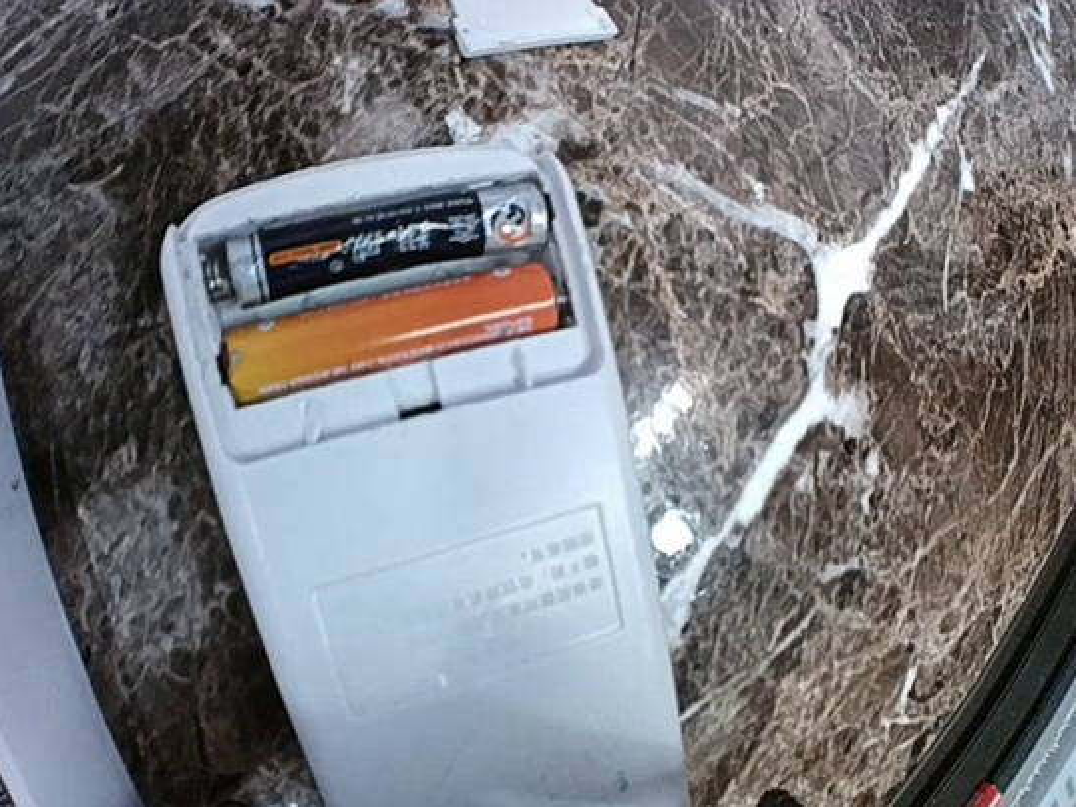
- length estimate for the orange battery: 0.043 meters
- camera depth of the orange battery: 0.082 meters
